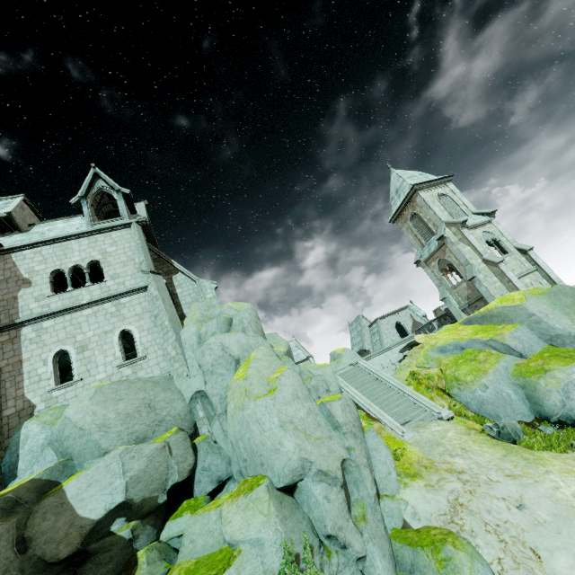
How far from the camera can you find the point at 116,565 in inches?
356

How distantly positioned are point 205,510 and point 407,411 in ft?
37.8

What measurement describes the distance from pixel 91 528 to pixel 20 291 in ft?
45.3

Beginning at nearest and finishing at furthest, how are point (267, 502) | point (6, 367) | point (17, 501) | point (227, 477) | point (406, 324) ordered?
point (267, 502), point (17, 501), point (227, 477), point (6, 367), point (406, 324)

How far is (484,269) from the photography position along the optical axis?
25938mm

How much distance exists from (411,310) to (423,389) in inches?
1248

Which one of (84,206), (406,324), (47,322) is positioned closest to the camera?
(47,322)

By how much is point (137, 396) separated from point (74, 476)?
3256mm

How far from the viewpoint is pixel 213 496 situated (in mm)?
11820

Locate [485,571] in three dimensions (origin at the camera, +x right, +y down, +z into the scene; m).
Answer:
(5.48, 7.86, 7.95)

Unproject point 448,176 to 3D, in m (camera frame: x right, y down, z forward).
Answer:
(17.63, -12.13, 31.44)

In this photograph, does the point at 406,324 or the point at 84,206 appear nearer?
the point at 84,206

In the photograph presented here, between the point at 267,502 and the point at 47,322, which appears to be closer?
the point at 267,502

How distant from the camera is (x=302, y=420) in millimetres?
10172

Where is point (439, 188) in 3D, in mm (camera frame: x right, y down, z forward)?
(16437, -10715, 31031)

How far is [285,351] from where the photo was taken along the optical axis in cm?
1750

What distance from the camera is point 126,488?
9.30 m

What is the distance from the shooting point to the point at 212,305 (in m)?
17.7

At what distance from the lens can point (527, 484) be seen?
33.9ft

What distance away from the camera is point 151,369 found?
15.4 m

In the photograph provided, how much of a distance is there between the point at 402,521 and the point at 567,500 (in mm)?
5387

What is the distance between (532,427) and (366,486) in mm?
10763

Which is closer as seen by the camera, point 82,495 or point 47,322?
point 82,495
